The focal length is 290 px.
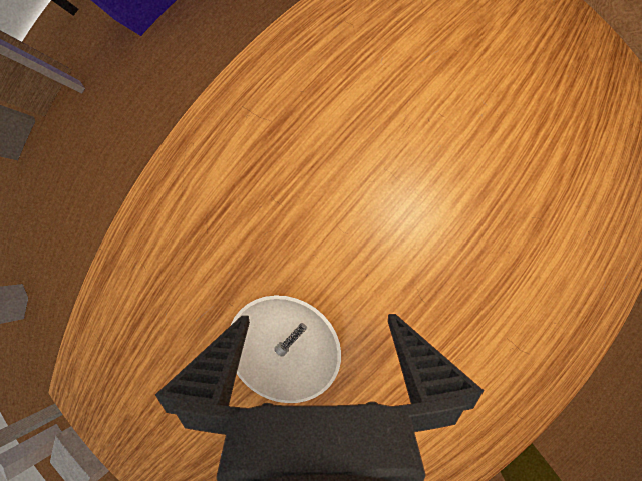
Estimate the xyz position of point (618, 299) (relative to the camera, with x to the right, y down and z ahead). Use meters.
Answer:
(0.368, 0.073, 0.212)

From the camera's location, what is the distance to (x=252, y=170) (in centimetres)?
27.0

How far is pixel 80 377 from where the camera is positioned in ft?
1.018

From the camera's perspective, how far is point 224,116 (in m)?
0.275

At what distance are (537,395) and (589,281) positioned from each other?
0.143m

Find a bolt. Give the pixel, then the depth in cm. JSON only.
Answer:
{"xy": [290, 340], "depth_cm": 25.0}

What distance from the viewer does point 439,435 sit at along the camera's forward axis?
0.795 ft

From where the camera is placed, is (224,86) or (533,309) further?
(224,86)

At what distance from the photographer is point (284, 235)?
0.869ft

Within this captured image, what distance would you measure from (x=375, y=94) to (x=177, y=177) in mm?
226

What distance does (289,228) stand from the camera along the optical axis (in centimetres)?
26.4

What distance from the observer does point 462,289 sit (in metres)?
0.243

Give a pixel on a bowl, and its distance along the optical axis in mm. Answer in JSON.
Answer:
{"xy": [302, 358], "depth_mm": 258}

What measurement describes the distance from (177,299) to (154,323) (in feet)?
0.160

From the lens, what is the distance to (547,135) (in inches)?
9.00

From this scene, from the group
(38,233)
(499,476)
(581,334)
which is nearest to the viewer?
(581,334)

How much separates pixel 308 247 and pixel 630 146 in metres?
0.451

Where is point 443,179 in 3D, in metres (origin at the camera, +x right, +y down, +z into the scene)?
(0.114, -0.056, 0.246)
